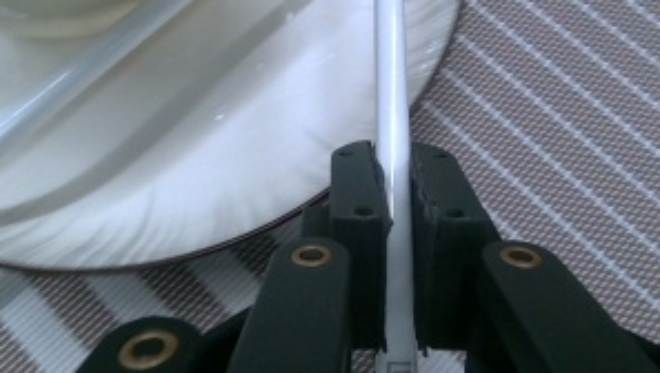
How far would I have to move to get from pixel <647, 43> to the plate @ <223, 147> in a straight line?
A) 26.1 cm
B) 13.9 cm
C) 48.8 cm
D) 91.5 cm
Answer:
B
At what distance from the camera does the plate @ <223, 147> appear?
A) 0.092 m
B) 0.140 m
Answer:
B
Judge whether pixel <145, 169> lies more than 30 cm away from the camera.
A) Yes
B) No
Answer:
B
